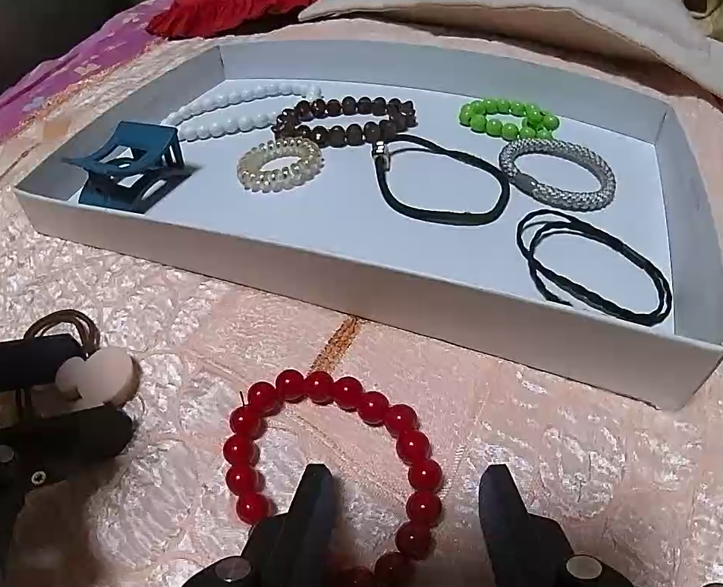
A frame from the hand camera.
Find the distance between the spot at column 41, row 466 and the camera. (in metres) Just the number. 0.101
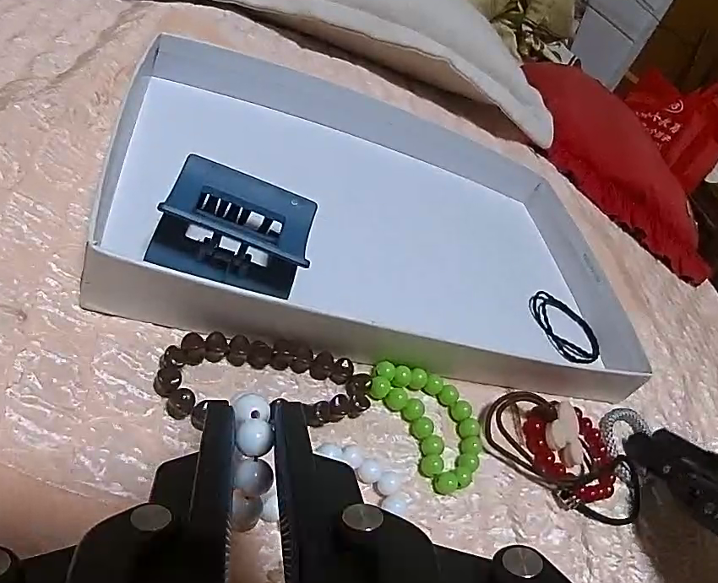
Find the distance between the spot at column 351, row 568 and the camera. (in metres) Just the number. 0.069
